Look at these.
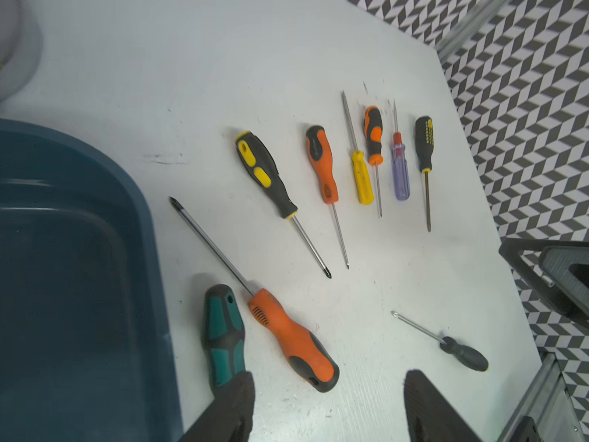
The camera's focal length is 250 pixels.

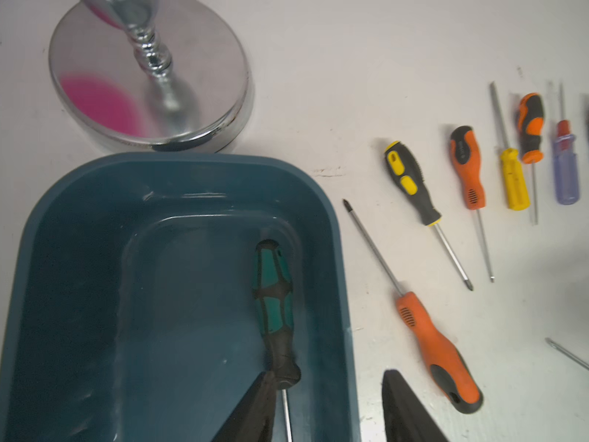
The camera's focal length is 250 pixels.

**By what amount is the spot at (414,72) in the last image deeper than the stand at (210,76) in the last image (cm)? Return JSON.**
{"value_cm": 6.1}

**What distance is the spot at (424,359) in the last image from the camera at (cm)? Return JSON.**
{"value_cm": 20.9}

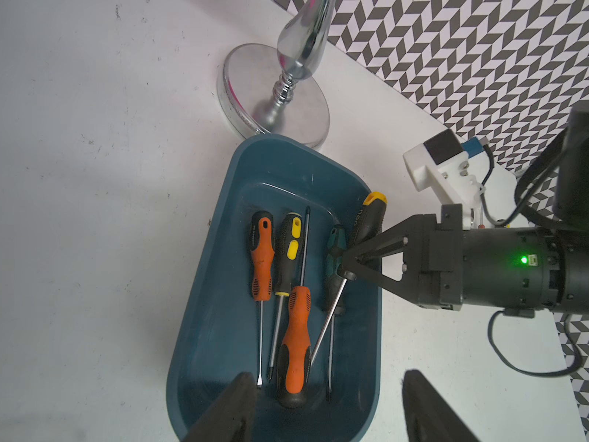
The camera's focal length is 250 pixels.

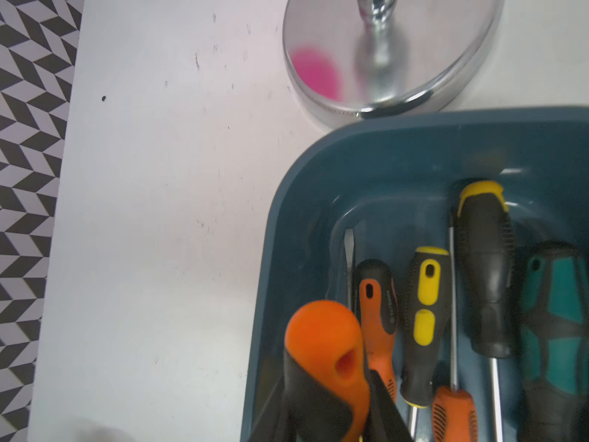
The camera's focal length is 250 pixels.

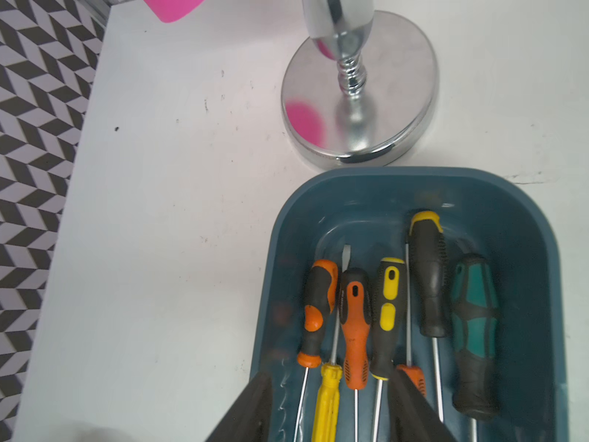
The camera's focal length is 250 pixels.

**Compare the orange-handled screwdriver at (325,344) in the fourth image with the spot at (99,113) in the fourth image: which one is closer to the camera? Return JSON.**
{"value": "orange-handled screwdriver at (325,344) in the fourth image"}

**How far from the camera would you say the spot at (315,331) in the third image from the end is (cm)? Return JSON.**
{"value_cm": 26.2}

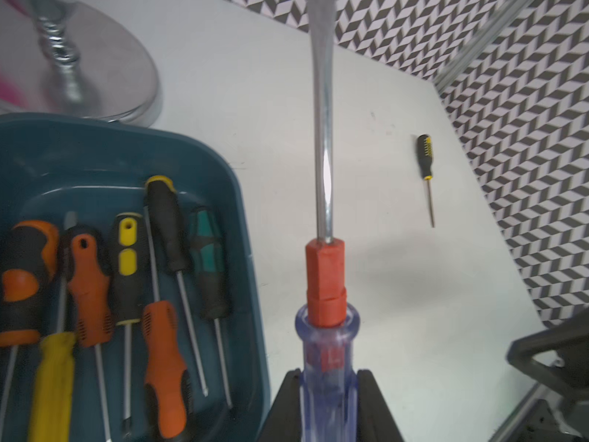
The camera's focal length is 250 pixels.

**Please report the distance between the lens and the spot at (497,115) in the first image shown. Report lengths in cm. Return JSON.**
{"value_cm": 55.6}

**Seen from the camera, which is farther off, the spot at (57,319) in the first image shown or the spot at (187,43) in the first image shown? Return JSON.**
{"value": "spot at (187,43) in the first image shown"}

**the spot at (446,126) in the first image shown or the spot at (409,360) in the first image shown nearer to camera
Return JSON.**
{"value": "spot at (409,360) in the first image shown"}

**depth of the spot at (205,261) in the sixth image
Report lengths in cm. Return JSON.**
{"value_cm": 22.7}

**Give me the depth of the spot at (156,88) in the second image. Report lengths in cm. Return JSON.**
{"value_cm": 22.8}

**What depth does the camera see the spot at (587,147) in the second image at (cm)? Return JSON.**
{"value_cm": 30.2}

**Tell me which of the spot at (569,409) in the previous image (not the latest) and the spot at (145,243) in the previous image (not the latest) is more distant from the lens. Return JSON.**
{"value": "spot at (145,243) in the previous image (not the latest)"}

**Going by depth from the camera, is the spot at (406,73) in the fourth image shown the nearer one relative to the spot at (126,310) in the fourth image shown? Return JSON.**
{"value": true}

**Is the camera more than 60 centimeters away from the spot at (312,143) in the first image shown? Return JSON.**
{"value": false}

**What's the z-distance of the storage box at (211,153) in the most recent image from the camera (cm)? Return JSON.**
{"value_cm": 23.2}

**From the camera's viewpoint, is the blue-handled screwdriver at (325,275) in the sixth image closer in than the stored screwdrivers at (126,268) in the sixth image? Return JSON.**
{"value": true}

